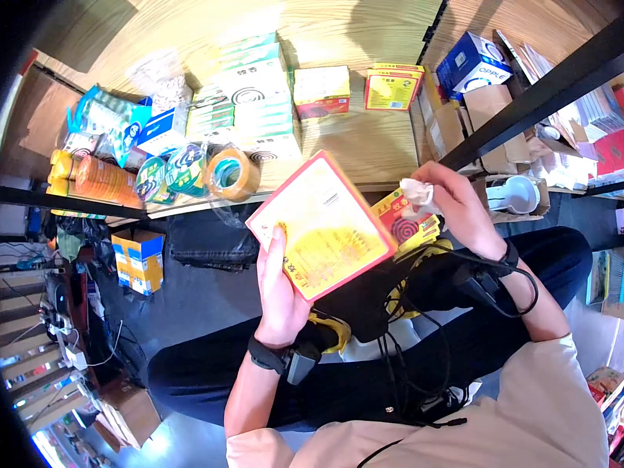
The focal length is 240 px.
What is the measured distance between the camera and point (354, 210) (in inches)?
9.40

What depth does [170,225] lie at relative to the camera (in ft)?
2.650

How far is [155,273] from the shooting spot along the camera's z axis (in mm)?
774

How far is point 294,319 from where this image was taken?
0.289 m

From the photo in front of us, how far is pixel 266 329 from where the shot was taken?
0.279 metres

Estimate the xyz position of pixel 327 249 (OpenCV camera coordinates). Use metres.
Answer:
(0.016, 0.017, 0.263)

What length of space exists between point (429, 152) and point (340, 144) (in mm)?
254

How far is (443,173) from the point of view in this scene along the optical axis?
26.2 cm

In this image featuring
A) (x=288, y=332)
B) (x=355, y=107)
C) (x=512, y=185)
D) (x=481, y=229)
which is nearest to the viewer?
(x=481, y=229)

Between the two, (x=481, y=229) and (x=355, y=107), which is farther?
(x=355, y=107)

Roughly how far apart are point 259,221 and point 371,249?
0.136 metres

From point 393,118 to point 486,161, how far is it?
30.9 cm

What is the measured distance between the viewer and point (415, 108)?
59.7 cm

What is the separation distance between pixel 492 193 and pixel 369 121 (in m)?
0.387

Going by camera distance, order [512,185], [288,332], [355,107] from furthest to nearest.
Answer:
1. [355,107]
2. [512,185]
3. [288,332]

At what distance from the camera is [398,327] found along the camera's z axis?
640mm

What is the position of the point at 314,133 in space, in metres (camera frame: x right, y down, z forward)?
(0.000, -0.280, 0.630)

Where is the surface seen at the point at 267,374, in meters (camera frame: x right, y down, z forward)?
(-0.067, 0.190, 0.285)

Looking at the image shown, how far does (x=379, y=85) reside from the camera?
51.8cm

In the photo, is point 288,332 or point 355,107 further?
point 355,107

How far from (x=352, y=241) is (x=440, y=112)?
0.438m

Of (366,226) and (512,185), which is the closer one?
(366,226)

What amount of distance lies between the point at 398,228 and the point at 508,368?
1.336 feet
